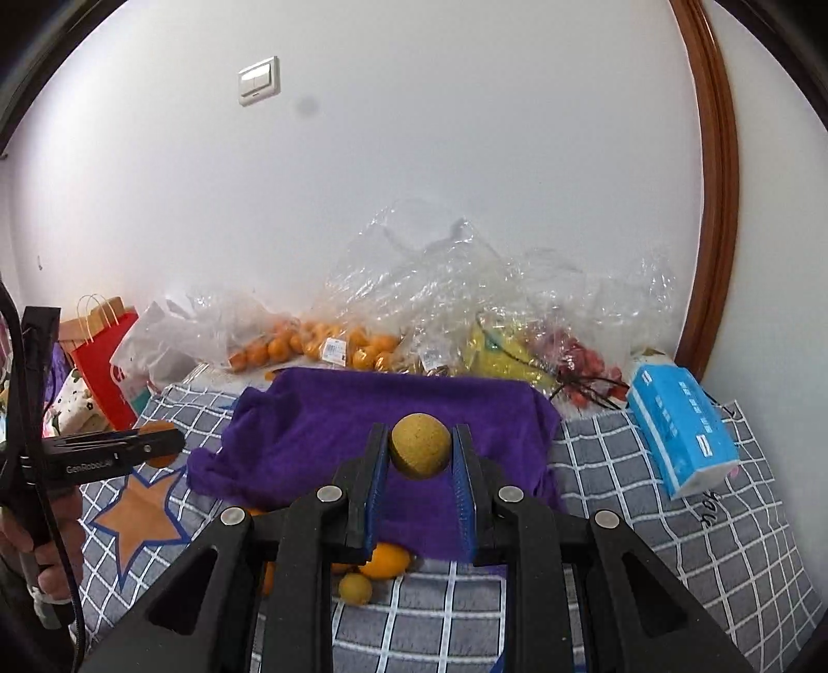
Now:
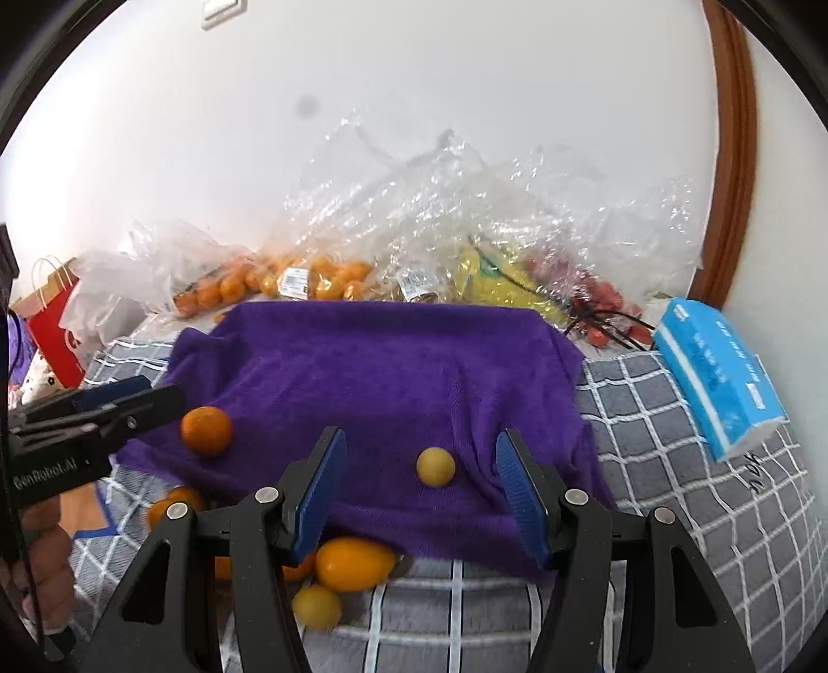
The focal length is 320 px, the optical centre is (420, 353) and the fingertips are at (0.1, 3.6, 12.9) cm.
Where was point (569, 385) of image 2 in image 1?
[543, 440]
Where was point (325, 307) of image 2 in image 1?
[361, 376]
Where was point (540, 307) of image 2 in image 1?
[531, 376]
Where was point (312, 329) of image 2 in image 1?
[351, 393]
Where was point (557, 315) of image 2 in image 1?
[547, 381]
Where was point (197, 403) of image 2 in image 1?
[261, 447]
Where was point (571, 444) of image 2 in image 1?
[535, 482]
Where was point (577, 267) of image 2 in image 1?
[562, 343]
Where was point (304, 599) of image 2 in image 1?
[346, 582]
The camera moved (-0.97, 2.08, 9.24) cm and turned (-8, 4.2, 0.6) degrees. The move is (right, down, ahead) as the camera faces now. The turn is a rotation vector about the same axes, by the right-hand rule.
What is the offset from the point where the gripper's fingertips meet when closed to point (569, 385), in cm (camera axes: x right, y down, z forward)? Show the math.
Same point in image 1: (543, 440)
Lens distortion: small
With the camera's turn undone = (543, 440) rotated by (8, -4.2, -0.6) degrees = (514, 391)
Disparity in x = 514 − 569 = -55 px
Pixels from centre = 514 − 420 = 94 px
Depth = (focal length × move right − pixels from centre × move ahead) / disparity = (320 × (-0.97) − 94 × 9.24) / (-55) = (-310.4 − 868.56) / (-55) = -1178.96 / (-55) = 21.4 cm
Right of the camera ≈ 10.8 cm
Down from the camera ≈ 2.4 cm
Offset = (right, down, depth) − fingertips = (10.8, 2.4, 21.4) − (0.1, 3.6, 12.9) = (10.7, -1.2, 8.5) cm
Between the fingers? no
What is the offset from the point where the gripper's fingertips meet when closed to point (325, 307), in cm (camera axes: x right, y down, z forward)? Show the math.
Same point in image 1: (361, 376)
Lens distortion: too large to triangulate
Depth ≈ 31.4 cm
Right of the camera ≈ -9.7 cm
Down from the camera ≈ -4.6 cm
Offset = (right, down, depth) − fingertips = (-9.7, -4.6, 31.4) − (0.1, 3.6, 12.9) = (-9.8, -8.2, 18.5) cm
Between the fingers? no
